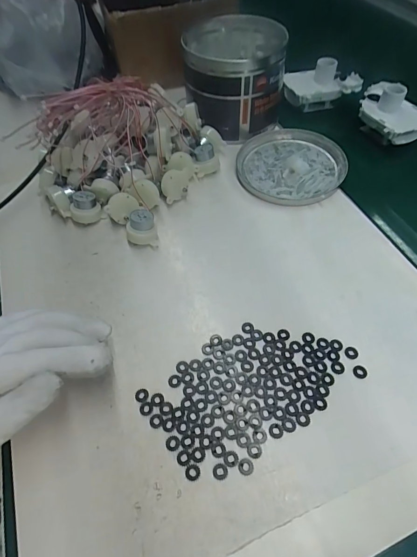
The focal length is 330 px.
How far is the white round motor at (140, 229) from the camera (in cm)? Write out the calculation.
Endpoints: (142, 207), (142, 246)
True size ≈ 4.0 cm
Size in pixels = 246 - 207 = 39 px
Distance = focal length × true size / size in pixels = 330 × 4.0 / 39 = 33.8 cm
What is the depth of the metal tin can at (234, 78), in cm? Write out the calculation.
Endpoints: (234, 14), (234, 142)
True size ≈ 17.5 cm
Size in pixels = 142 - 14 = 128 px
Distance = focal length × true size / size in pixels = 330 × 17.5 / 128 = 45.1 cm
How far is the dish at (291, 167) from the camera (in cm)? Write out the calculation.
Endpoints: (235, 167), (348, 167)
True size ≈ 14.2 cm
Size in pixels = 348 - 235 = 113 px
Distance = focal length × true size / size in pixels = 330 × 14.2 / 113 = 41.5 cm
